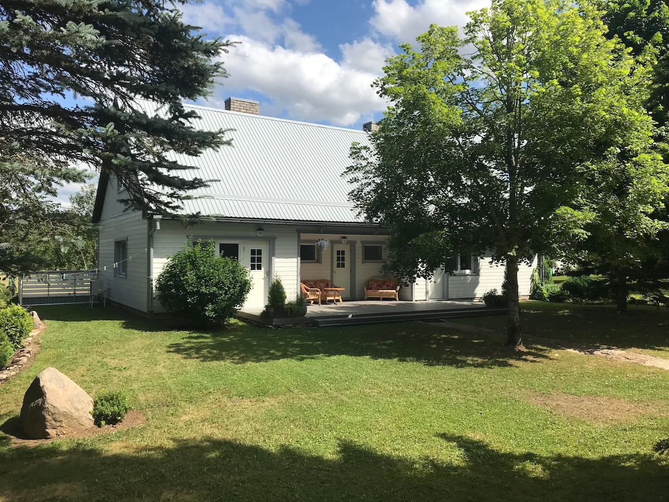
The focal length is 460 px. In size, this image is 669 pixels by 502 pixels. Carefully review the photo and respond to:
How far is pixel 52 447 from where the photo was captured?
5.05 m

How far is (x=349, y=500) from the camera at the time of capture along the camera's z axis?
12.8 feet

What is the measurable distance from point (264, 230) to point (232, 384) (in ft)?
25.7

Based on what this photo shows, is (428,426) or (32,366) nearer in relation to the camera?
(428,426)

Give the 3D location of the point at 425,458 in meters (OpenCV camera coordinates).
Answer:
(0.92, 2.11, 4.71)

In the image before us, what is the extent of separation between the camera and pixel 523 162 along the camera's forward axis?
9.73m

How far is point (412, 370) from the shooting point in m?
8.42

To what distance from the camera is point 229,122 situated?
18266mm

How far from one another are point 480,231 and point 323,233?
6.70 metres

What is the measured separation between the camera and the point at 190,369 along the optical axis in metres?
8.32

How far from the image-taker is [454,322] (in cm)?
1398

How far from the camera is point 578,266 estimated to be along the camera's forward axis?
567 inches

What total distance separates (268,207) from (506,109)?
7.91m

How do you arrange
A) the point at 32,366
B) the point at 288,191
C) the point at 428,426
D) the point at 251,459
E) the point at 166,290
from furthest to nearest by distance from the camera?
1. the point at 288,191
2. the point at 166,290
3. the point at 32,366
4. the point at 428,426
5. the point at 251,459

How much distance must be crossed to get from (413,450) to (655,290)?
12.5 m

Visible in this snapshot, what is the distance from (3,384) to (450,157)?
901 cm

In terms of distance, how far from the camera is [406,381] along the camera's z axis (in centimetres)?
762

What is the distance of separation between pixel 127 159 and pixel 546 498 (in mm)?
5520

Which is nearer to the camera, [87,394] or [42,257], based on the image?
[42,257]

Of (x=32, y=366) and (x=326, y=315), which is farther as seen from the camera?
(x=326, y=315)

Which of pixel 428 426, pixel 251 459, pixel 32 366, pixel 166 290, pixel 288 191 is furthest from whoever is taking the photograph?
pixel 288 191

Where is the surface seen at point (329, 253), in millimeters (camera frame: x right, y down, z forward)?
(-205, 97, 17938)

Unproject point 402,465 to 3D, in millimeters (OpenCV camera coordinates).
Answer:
(671, 2106, 4543)
